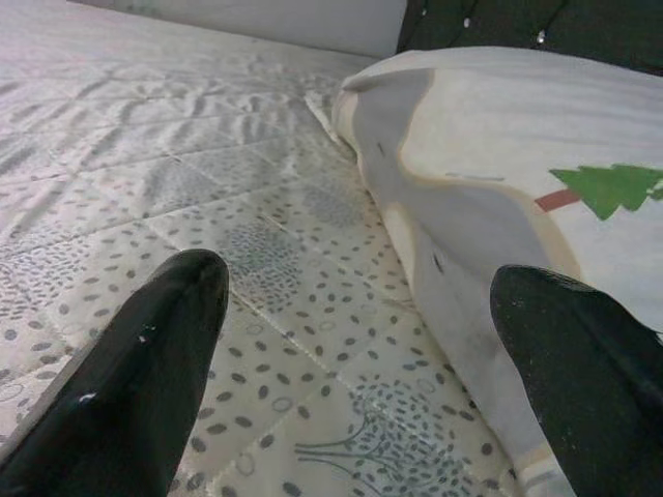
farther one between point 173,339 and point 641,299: Point 641,299
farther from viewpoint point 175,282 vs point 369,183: Point 369,183
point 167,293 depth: 74 millimetres
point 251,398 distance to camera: 222 millimetres
